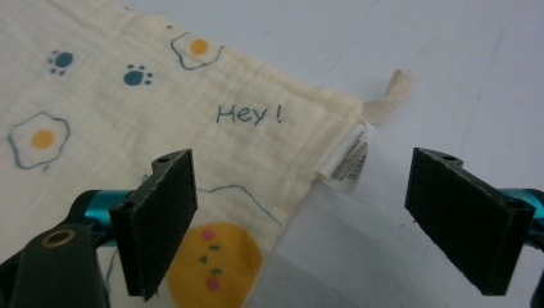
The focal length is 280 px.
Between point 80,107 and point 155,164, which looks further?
point 80,107

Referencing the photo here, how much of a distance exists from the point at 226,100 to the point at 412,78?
0.319 feet

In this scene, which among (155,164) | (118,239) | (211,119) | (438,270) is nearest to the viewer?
(118,239)

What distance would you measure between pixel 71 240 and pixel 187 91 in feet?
0.333

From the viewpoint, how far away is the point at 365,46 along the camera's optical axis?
15.5 cm

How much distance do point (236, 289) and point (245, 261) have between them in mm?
10

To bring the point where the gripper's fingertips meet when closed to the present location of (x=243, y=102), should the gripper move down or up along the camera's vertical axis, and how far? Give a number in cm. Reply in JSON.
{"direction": "up", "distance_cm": 3.3}

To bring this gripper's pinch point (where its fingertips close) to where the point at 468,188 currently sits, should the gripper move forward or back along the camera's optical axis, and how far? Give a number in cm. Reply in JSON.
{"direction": "back", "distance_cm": 4.3}

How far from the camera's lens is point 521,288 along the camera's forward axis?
0.335ft

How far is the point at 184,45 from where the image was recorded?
6.27 inches

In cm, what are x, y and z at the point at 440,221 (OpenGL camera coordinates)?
(4.9, -2.0, -8.1)

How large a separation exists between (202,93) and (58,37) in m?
0.101

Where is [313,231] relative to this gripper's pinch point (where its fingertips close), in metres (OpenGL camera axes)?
(0.008, -0.025, 0.000)

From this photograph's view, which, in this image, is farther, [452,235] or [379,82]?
[379,82]

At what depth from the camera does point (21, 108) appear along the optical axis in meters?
0.143

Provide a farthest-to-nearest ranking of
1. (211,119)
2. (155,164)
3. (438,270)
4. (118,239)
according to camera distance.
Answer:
1. (211,119)
2. (438,270)
3. (155,164)
4. (118,239)

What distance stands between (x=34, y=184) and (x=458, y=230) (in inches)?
6.48

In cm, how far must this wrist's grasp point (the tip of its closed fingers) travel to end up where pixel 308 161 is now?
1.6

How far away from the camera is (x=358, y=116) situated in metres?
0.136

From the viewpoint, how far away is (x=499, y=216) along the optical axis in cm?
6.1

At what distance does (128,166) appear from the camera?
0.127 m

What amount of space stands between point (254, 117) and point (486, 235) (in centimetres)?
10.0

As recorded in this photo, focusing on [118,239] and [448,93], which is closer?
[118,239]

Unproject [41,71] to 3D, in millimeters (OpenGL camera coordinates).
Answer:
(-128, 46, -154)

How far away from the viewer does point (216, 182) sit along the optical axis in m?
0.123

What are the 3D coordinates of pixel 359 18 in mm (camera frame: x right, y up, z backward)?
(52, 80, -165)

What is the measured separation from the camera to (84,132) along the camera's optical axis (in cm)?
13.5
